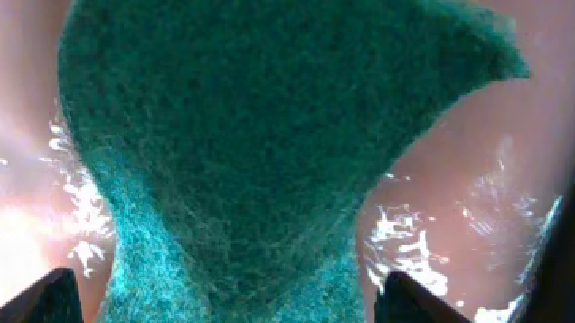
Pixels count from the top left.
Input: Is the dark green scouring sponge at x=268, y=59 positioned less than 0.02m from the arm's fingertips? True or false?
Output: false
